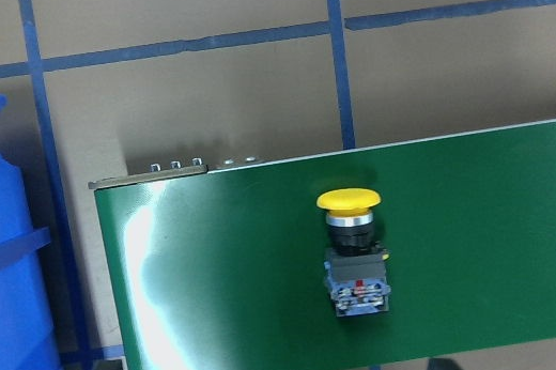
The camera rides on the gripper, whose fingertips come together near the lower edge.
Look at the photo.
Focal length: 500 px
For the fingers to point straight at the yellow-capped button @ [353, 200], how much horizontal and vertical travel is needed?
5.9 centimetres to the right, then 3.3 centimetres up
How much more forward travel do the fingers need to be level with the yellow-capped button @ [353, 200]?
16.7 centimetres
